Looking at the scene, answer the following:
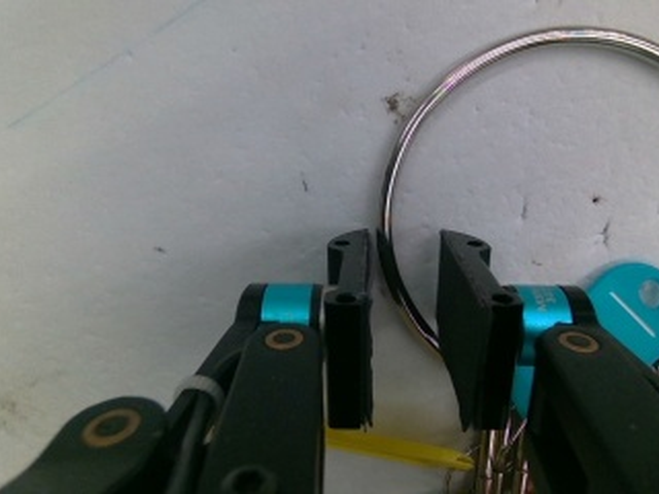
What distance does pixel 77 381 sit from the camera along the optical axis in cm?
12.1

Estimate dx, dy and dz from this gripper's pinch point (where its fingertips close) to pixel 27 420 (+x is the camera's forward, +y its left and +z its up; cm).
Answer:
(1.2, 9.8, -3.9)

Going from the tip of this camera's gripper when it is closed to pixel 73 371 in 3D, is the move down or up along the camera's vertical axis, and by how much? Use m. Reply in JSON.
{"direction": "down", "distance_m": 0.025}

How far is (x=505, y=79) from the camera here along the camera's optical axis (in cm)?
9.6

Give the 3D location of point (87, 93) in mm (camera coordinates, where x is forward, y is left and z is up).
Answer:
(104, 54, 35)

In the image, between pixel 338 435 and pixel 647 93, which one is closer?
pixel 647 93

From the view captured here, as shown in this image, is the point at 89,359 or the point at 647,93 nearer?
the point at 647,93

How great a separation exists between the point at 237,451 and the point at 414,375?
7.5 centimetres

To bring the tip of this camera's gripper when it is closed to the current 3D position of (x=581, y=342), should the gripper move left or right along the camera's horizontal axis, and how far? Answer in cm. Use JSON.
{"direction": "right", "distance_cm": 1.7}

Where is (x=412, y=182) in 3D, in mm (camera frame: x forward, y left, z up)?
(103, -20, 15)

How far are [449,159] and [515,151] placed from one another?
0.015 m

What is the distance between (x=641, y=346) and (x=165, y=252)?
0.115 metres

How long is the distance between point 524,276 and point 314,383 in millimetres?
71

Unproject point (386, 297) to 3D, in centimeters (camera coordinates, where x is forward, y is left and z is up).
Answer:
(10.9, -1.4, -1.2)

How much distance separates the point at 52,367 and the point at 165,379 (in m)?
0.029

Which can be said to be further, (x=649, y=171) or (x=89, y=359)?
(x=89, y=359)

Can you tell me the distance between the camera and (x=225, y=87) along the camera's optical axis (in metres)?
0.102

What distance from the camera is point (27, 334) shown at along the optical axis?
11.9 cm

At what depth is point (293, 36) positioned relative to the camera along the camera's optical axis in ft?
0.321

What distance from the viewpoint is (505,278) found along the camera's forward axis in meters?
0.106

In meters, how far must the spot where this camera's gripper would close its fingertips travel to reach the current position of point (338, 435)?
0.044

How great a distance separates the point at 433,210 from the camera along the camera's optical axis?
0.104m

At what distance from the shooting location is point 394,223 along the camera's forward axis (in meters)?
0.105

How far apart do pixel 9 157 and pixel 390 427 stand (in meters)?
0.114

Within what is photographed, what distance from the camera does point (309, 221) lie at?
10.7 centimetres
